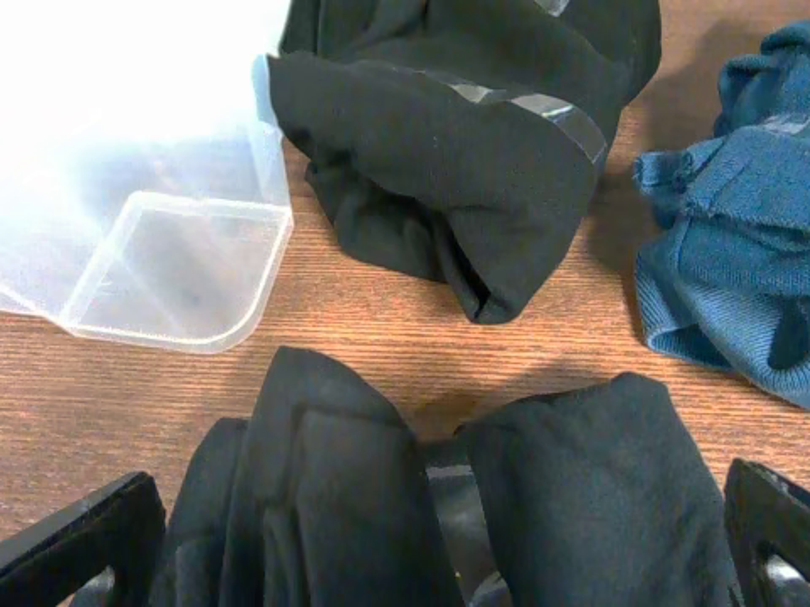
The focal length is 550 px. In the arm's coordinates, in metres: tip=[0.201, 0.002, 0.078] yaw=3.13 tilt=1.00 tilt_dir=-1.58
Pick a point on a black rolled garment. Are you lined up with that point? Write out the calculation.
Black rolled garment: pixel (442, 489)
Spot straight below the gripper: (421, 557)
Offset right in the picture ≈ 0.007 m
Offset up in the picture ≈ 0.021 m
Picture right, in the arm's axes = (cos(yaw), sin(yaw)) = (cos(3.13), sin(3.13)) = (-1.000, 0.012)
Picture up, in the arm's axes = (-sin(yaw), cos(yaw)) = (-0.012, -1.000)
Move = offset right · picture right + offset up · picture up = 0.007 · (-1.000, 0.012) + 0.021 · (-0.012, -1.000) = (-0.007, -0.021) m
Target = tip + move = (0.201, 0.002) + (-0.007, -0.021) = (0.194, -0.019) m
Distance to move = √((-0.007)² + (-0.021)²) = 0.022 m
Lined up (within 0.02 m)? 0.022 ≥ 0.02, so no
